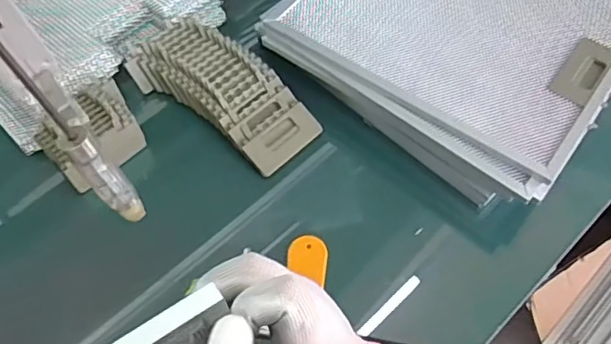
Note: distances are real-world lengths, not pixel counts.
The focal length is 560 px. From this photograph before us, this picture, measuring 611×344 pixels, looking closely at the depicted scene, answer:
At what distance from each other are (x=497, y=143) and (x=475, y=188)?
0.050 metres

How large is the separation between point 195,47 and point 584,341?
578mm

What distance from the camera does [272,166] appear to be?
1.947 ft

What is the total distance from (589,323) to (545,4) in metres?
0.390

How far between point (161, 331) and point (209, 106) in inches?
15.50

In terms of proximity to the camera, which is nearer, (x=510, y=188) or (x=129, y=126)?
(x=510, y=188)

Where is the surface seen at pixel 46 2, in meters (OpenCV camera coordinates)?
(-0.289, -0.190, 0.649)

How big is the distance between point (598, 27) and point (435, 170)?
8.98 inches

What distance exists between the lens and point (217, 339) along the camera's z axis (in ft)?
0.747

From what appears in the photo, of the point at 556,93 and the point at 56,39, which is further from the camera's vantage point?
the point at 56,39

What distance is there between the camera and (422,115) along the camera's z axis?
54.6 centimetres

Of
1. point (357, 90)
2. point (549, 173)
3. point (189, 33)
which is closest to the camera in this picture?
point (549, 173)

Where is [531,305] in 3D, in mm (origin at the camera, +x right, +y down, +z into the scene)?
(340, 200, 819)

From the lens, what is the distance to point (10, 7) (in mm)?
212

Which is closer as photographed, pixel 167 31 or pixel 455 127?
pixel 455 127

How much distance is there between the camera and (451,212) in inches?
24.22

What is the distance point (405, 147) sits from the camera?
1.959 feet

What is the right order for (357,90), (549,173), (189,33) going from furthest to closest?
1. (189,33)
2. (357,90)
3. (549,173)

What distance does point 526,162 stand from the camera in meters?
0.514

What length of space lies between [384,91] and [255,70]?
150 millimetres

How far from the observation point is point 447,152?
0.543m

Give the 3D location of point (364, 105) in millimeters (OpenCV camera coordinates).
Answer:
(63, -70, 595)

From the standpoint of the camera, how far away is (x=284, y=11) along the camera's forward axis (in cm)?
62.4
